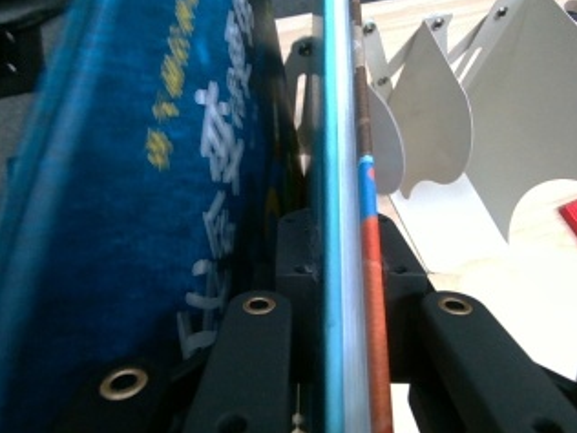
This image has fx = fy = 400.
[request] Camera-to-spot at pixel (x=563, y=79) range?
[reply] 26.1 cm.
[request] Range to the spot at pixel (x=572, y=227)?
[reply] 37.3 cm.
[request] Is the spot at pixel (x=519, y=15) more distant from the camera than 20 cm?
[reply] Yes.
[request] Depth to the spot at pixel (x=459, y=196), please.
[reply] 38.2 cm.
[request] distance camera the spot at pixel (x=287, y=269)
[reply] 8.2 cm.
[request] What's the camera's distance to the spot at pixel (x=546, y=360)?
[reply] 32.4 cm.
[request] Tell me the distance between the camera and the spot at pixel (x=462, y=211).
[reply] 37.5 cm.
